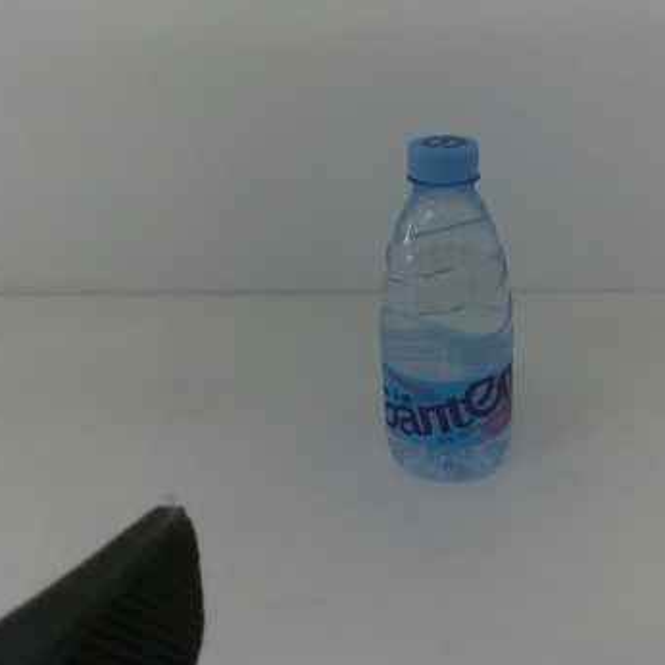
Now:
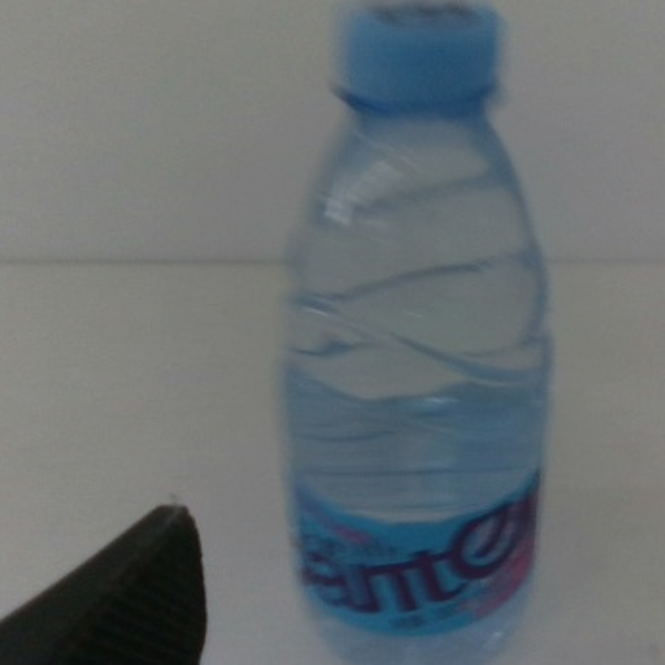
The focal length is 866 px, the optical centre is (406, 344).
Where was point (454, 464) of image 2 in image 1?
[465, 354]
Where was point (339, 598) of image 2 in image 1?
[412, 429]
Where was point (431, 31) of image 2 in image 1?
[451, 155]
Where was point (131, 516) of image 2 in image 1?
[284, 421]
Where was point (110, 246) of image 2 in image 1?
[242, 288]
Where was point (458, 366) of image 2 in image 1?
[466, 304]
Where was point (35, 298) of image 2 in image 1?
[198, 319]
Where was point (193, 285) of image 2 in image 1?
[298, 310]
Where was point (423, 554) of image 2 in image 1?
[452, 399]
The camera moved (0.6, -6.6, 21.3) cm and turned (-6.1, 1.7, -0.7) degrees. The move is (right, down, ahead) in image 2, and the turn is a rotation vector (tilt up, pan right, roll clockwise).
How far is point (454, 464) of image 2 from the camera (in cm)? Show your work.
Match in image 1: (465, 354)
Lens distortion: small
Corrected for the turn = (465, 354) rotated by (6.1, -1.7, 0.7) degrees = (440, 262)
Parallax in y = 262 - 464 = -202 px
Pixels from centre = 262 - 344 = -82 px
Depth = (focal length * move down - pixels from centre * move ahead) / parallax = (866 * (-6.6) - (-82) * 21.3) / (-202) = (-5715.6 - (-1746.6)) / (-202) = -3969 / (-202) = 19.6 cm
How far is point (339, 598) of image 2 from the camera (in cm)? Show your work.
Match in image 1: (412, 429)
Lens distortion: small
Corrected for the turn = (412, 429) rotated by (6.1, -1.7, 0.7) degrees = (386, 336)
Parallax in y = 336 - 598 = -262 px
Pixels from centre = 336 - 344 = -8 px
Depth = (focal length * move down - pixels from centre * move ahead) / parallax = (866 * (-6.6) - (-8) * 21.3) / (-262) = (-5715.6 - (-170.4)) / (-262) = -5545.2 / (-262) = 21.2 cm
